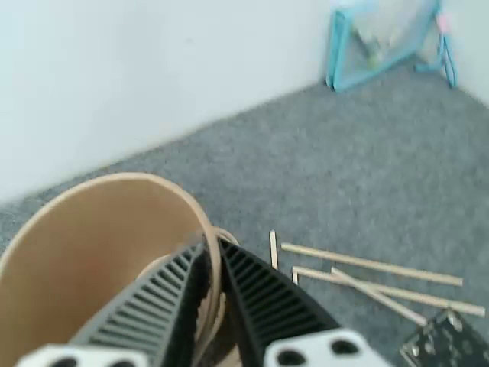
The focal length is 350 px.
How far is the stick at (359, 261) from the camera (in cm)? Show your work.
Actual size ~ 18.0 cm
Edge pixels: (281, 246), (462, 282)
Apparent size = sqrt((462 - 281)**2 + (282 - 246)**2) = 185 px
Depth = focal length * actual size / apparent size = 350 * 18.0 / 185 = 34.1 cm
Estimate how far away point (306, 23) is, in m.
0.429
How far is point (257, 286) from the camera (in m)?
0.099
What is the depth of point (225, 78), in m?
0.414
